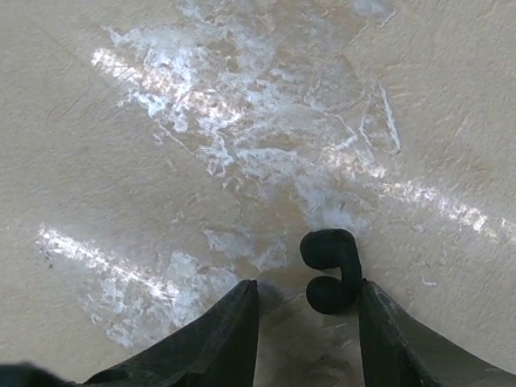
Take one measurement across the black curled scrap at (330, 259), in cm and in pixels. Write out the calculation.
Actual size: about 2.8 cm
Opposite edges: (327, 229), (338, 314)
Size in the image = sqrt((338 - 327)^2 + (314 - 229)^2) = 86 px
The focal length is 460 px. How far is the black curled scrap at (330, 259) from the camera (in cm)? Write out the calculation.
Distance = focal length * actual size / size in the image = 460 * 2.8 / 86 = 15.0 cm
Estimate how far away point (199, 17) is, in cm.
15.0
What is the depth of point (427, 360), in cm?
8.2
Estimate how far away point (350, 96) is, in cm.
15.0
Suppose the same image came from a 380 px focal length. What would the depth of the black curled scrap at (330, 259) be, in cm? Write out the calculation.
Distance = focal length * actual size / size in the image = 380 * 2.8 / 86 = 12.4 cm
